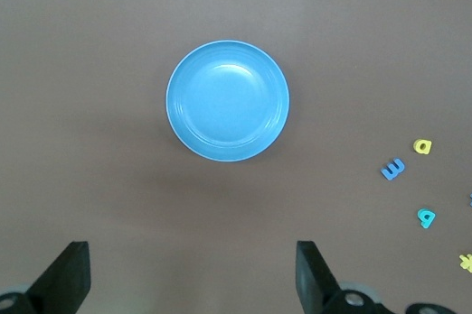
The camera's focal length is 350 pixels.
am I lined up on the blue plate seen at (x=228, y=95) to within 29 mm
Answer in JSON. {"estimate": false}
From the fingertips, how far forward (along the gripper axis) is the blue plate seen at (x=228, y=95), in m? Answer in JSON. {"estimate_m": 0.421}
